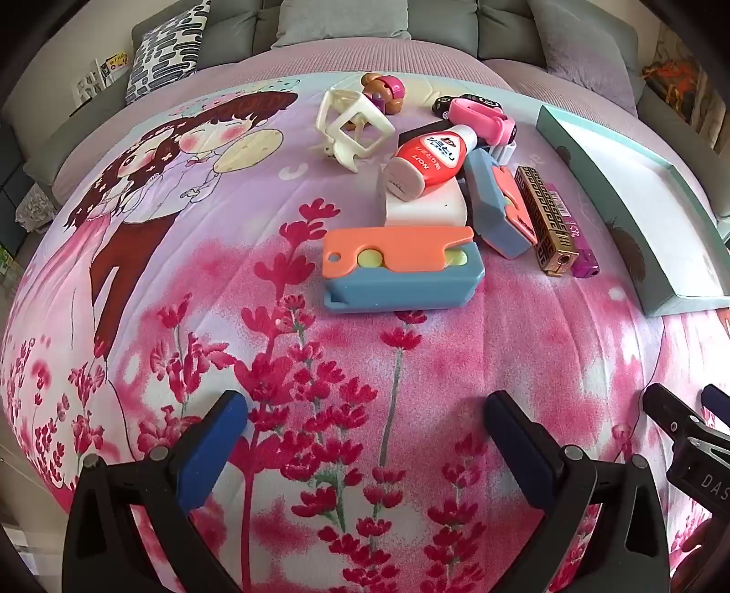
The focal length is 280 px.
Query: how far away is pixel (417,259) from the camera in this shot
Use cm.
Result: 11.2 centimeters
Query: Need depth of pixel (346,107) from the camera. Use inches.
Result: 5.3 inches
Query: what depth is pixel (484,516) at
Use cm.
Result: 7.8 centimeters
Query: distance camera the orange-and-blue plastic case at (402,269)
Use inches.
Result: 4.3 inches
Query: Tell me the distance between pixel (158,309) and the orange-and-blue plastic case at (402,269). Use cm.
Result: 13.0 centimeters
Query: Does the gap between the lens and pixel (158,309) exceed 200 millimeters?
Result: no
